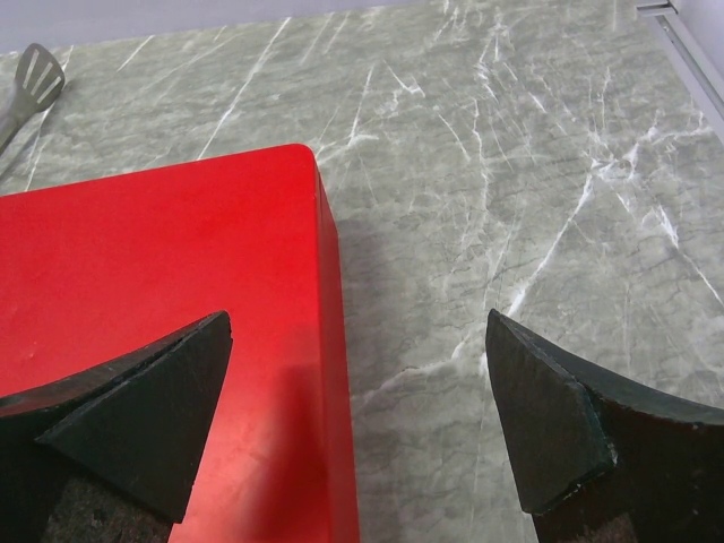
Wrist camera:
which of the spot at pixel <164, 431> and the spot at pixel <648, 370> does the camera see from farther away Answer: the spot at pixel <648, 370>
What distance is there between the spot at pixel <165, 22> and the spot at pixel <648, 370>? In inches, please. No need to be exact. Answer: 21 inches
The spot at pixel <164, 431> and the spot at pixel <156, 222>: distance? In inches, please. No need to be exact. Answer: 6 inches
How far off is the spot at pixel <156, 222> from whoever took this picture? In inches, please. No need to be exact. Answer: 9 inches
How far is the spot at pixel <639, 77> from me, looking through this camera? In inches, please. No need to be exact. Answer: 14 inches
